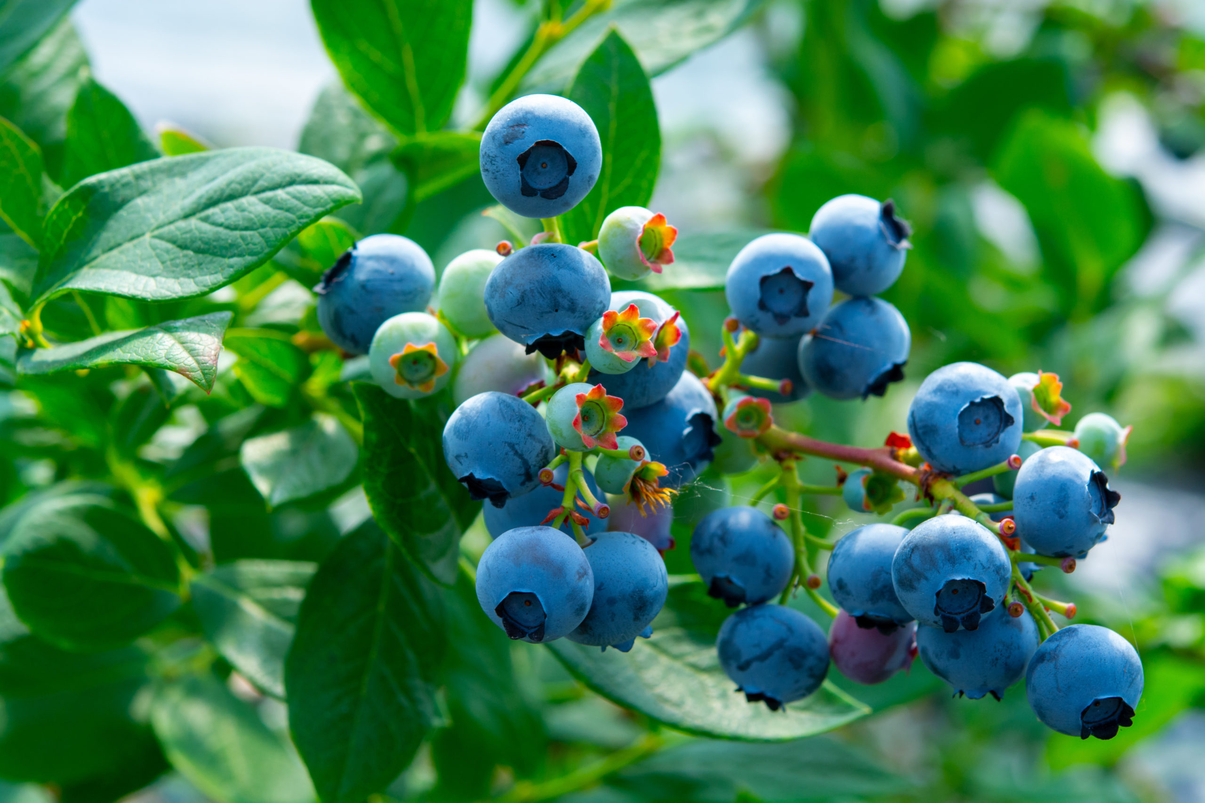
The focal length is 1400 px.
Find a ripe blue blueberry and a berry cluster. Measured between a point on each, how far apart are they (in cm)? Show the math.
Ripe blue blueberry: pixel (547, 296), depth ≈ 17.1 cm
Berry cluster: pixel (662, 426), depth ≈ 18.7 cm
Difference across the image ≈ 2.2 cm
Depth difference = 18.7 - 17.1 = 1.6 cm
Total distance = √(difference across the image² + depth difference²) = √(2.2² + 1.6²) = 2.7 cm
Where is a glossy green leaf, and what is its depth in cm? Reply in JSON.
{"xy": [183, 220], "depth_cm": 18.4}
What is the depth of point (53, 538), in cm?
23.3
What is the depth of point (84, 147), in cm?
21.3
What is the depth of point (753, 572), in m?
0.20
